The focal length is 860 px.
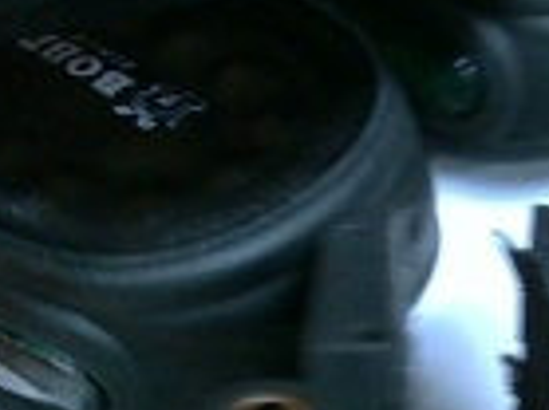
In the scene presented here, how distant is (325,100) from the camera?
0.115 m

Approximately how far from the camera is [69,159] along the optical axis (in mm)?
112

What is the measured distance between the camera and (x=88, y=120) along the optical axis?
0.117m

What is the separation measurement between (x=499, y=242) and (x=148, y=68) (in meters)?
0.061

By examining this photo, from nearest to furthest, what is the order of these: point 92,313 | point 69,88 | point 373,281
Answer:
point 373,281 → point 92,313 → point 69,88

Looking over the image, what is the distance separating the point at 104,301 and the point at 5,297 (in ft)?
0.043

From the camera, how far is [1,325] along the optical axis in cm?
10.7

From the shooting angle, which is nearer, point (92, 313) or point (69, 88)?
point (92, 313)

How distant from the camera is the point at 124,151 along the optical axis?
112mm

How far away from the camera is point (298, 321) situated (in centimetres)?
9.2

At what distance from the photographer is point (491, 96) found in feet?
0.428

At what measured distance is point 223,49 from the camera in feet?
0.412

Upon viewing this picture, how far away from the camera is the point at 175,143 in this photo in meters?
0.113

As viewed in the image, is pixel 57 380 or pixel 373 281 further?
pixel 57 380

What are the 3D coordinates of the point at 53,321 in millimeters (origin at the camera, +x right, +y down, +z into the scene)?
(-25, 14, 103)

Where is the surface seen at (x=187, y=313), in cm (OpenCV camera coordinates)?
(-0.9, 1.2, 9.5)

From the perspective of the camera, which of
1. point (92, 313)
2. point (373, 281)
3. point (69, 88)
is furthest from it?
point (69, 88)

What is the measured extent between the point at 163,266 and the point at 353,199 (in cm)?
2.3

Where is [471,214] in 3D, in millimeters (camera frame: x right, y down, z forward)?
(33, 2, 143)

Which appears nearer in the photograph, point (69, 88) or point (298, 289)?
point (298, 289)

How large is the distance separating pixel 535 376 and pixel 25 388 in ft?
0.207

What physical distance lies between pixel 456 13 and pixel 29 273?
0.072 m

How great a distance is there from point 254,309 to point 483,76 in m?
0.060
